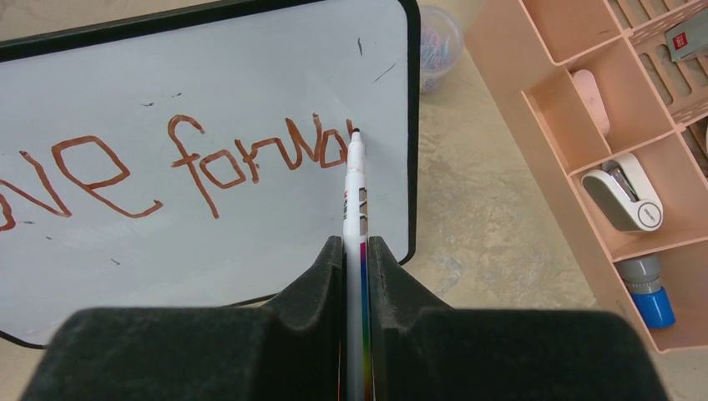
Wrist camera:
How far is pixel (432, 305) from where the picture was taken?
8.0cm

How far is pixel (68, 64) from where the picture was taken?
13.6cm

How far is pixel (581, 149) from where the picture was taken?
30.6cm

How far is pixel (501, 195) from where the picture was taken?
33.8cm

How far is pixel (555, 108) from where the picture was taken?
31.3cm

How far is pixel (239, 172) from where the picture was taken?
18.9cm

